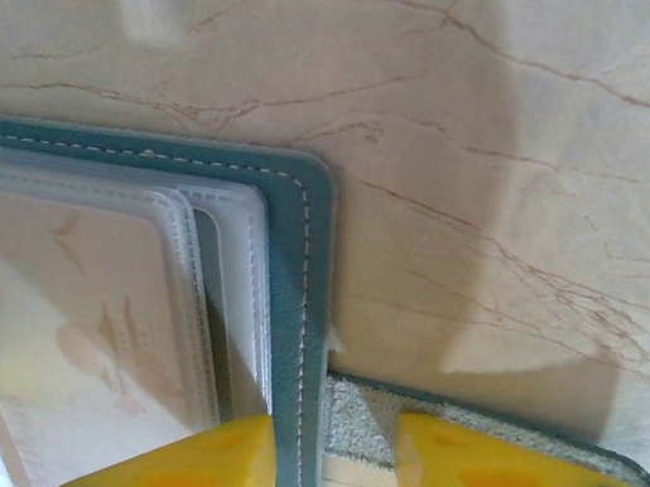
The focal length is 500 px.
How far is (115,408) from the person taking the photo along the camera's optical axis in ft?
0.319

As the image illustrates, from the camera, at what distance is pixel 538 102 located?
6.1 centimetres

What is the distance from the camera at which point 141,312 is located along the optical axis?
8.3cm

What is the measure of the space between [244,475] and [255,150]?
46 millimetres

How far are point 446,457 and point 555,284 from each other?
0.097 feet

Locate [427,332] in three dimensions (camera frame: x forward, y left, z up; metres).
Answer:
(0.082, -0.017, -0.015)

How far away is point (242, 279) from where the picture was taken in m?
0.078

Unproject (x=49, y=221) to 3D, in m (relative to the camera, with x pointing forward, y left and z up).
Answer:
(0.079, 0.044, 0.003)

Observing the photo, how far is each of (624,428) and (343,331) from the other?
0.160 ft

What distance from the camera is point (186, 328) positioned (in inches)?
3.22

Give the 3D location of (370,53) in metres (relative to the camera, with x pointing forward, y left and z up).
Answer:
(0.064, -0.006, 0.024)

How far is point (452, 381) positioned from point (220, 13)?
68mm

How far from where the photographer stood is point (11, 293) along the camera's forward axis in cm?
8.8

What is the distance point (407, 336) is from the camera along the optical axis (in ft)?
0.273

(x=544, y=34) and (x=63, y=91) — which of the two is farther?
(x=63, y=91)

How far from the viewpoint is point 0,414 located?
110mm

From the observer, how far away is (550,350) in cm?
7.7

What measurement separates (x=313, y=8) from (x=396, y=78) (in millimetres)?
14
